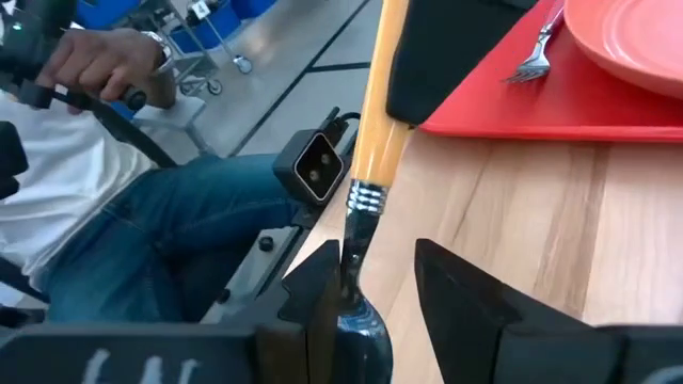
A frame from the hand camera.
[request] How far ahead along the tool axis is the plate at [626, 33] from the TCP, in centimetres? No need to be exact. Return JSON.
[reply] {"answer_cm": 17}
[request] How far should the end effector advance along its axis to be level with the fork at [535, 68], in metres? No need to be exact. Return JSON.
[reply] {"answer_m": 0.20}
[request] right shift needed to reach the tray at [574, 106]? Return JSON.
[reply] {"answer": true}
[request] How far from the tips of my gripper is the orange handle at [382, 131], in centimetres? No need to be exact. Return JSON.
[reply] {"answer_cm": 4}
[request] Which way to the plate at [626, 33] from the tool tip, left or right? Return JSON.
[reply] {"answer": "right"}
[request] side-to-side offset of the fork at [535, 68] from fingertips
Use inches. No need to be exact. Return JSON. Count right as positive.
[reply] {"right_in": 6}
